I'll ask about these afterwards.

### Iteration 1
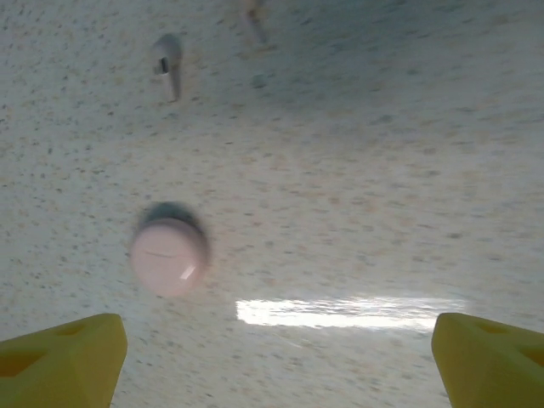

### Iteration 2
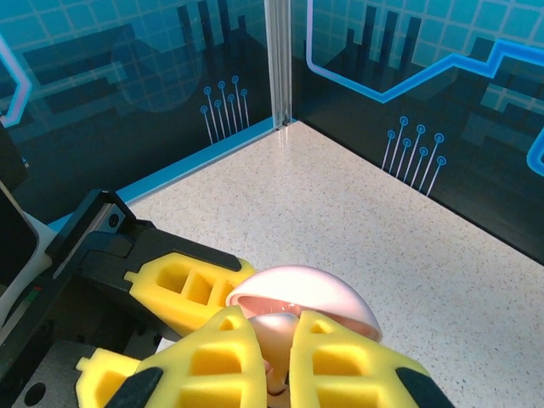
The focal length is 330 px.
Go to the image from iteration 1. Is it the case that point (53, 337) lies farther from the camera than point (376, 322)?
no

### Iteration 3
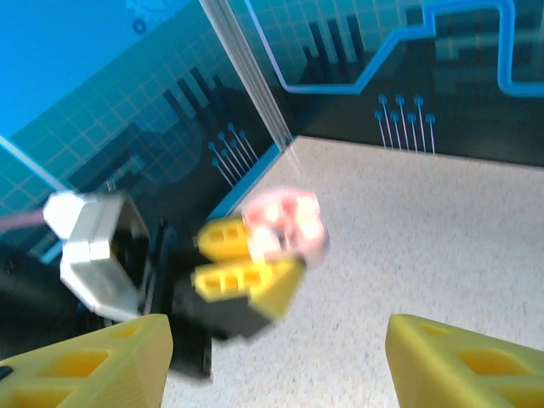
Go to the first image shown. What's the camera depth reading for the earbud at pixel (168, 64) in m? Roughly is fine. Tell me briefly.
0.19 meters from the camera.
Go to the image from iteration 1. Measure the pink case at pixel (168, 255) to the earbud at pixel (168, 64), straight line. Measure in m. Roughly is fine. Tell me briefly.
Just about 0.11 meters.
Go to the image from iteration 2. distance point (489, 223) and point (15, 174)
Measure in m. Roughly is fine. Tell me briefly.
Looks like 0.66 meters.
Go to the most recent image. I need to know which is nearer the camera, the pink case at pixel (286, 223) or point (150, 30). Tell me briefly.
I'd say the pink case at pixel (286, 223).
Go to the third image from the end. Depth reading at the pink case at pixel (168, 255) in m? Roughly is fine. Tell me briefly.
0.19 meters.
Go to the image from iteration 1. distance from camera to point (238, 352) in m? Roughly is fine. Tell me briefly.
It's 0.22 meters away.
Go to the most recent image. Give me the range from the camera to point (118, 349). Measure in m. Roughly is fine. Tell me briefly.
I'd estimate 0.07 meters.
